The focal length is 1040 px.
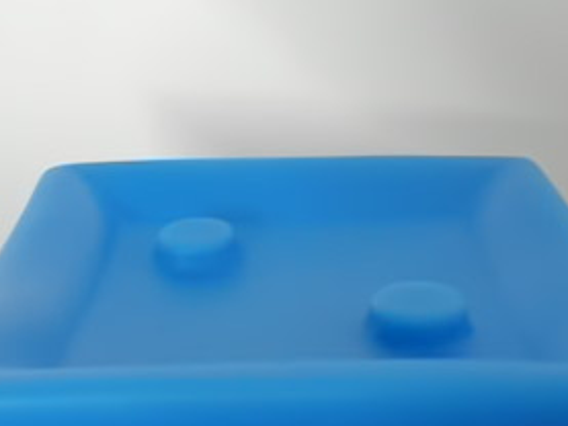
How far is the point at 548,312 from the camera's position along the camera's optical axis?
80 mm

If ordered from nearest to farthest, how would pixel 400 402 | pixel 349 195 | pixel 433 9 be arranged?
pixel 400 402, pixel 349 195, pixel 433 9

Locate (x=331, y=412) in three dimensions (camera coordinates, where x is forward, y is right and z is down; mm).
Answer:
(69, 3, 13)

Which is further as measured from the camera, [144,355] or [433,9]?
[433,9]

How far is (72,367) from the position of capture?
2.84 inches

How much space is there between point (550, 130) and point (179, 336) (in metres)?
0.085

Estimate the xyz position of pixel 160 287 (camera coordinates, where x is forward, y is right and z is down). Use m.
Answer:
(0.086, -0.010, 0.006)

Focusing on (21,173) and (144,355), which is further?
(21,173)

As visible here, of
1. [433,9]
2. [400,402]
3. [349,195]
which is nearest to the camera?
[400,402]

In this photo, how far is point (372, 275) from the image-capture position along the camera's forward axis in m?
0.088

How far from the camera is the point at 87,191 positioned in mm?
105

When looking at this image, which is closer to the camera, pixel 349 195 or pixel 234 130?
pixel 349 195

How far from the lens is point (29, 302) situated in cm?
8.2

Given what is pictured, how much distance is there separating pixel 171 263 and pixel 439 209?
29mm

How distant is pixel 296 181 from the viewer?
0.104 meters

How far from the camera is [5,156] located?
0.149 m

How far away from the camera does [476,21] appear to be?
0.465ft

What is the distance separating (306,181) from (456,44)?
1.92 inches

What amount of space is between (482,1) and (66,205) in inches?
2.69

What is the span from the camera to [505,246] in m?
0.093

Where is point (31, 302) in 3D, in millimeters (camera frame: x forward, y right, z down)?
(82, -20, 7)
